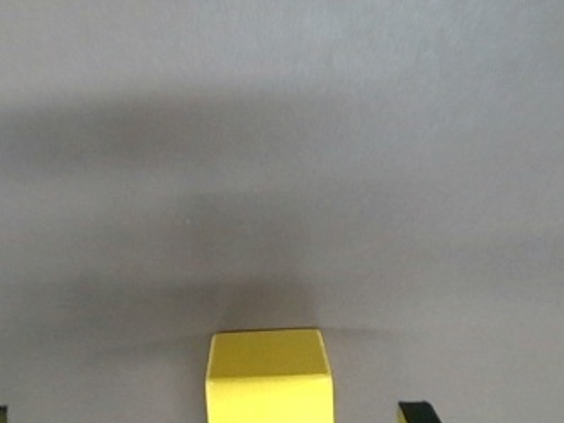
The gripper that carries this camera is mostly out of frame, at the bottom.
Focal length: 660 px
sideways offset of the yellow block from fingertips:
19 mm right
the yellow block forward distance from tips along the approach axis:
80 mm
